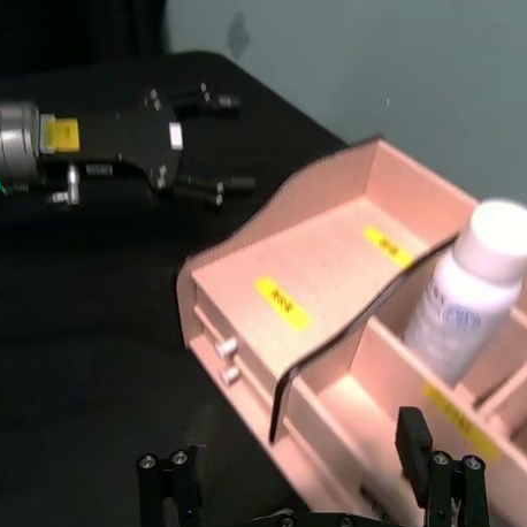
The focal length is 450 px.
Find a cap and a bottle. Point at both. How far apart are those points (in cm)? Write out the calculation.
Cap: at (502, 241), depth ≈ 20.1 cm
Bottle: at (474, 288), depth ≈ 21.9 cm
Offset across the image ≈ 2.2 cm
Depth offset = 21.9 - 20.1 = 1.8 cm
Total distance = sqrt(offset across the image^2 + depth offset^2) = sqrt(2.2^2 + 1.8^2) = 2.8 cm
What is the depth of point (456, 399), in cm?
24.1
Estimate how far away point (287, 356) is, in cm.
27.6
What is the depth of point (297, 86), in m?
0.683
